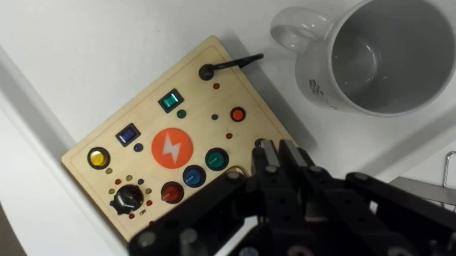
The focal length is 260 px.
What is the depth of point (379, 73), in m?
0.245
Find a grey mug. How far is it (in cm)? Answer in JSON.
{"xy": [384, 63], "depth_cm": 23.9}
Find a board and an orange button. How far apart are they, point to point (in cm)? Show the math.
Board: pixel (199, 131), depth: about 25.0 cm
Orange button: pixel (237, 113), depth: about 24.4 cm
Gap across the image: about 4.0 cm
Depth gap = 25.0 - 24.4 = 0.6 cm
Straight-line distance = sqrt(gap across the image^2 + depth gap^2) = sqrt(4.0^2 + 0.6^2) = 4.0 cm
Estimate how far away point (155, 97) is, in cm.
24.7
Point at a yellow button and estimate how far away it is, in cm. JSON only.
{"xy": [97, 158], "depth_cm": 25.6}
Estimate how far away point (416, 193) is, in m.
0.270
